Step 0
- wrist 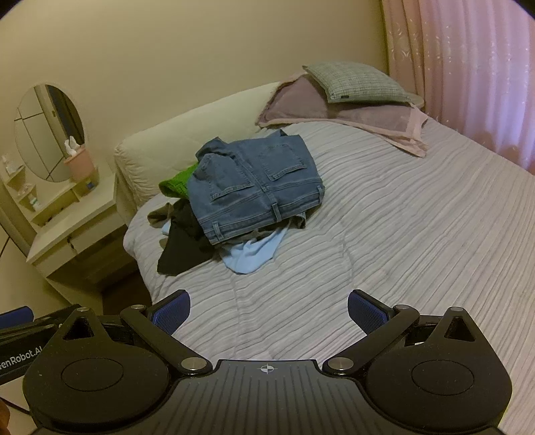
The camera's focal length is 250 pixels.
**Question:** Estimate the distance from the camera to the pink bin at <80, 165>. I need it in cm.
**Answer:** Around 84.6 centimeters.

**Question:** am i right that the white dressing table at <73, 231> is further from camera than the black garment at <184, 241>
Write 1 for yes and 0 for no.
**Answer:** 1

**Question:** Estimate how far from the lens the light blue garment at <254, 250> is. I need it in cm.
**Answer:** Around 58.9 centimeters.

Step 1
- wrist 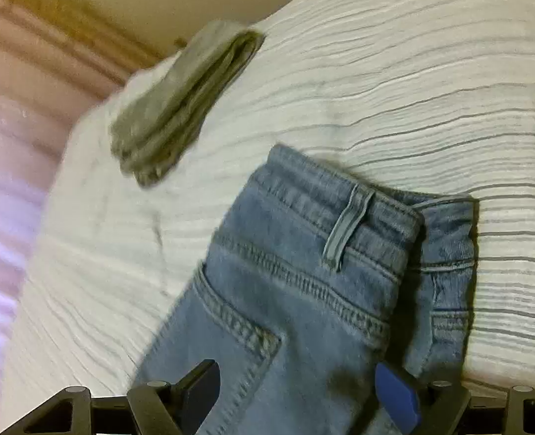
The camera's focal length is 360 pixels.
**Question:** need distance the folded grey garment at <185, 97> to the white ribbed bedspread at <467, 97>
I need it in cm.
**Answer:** Around 37.2 centimeters.

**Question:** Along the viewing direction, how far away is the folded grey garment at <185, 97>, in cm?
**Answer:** Around 48.1 centimeters.

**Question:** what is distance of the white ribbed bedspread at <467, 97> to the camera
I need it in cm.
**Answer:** Around 20.2 centimeters.

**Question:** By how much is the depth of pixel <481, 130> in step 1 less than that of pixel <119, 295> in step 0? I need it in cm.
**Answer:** 113.4 centimeters.

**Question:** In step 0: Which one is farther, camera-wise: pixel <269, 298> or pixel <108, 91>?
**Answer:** Pixel <108, 91>.

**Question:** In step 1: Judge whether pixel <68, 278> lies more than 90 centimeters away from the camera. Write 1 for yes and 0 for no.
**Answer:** 0

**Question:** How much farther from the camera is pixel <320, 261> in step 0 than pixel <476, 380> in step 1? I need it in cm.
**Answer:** 41.8 centimeters.

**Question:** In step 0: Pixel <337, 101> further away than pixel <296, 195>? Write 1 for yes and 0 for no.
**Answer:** 1

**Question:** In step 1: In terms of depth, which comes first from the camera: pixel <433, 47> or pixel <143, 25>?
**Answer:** Pixel <433, 47>.

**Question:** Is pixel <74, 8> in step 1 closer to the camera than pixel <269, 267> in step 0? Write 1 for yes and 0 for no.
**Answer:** 0

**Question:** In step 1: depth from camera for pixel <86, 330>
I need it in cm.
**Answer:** Around 51.6 centimeters.

